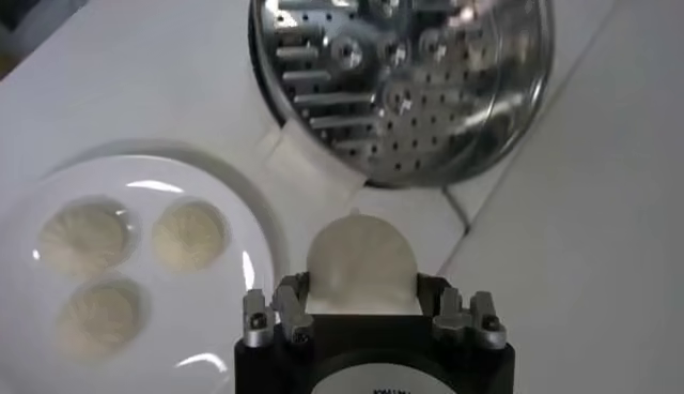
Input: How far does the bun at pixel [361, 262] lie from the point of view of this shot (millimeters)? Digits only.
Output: 227
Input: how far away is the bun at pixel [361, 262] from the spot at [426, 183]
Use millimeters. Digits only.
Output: 128
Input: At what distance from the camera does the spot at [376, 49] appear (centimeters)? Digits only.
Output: 37
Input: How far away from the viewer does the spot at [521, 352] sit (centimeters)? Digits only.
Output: 62
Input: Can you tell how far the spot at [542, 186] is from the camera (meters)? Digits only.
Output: 0.63
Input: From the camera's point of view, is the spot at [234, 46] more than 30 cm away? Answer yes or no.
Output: yes
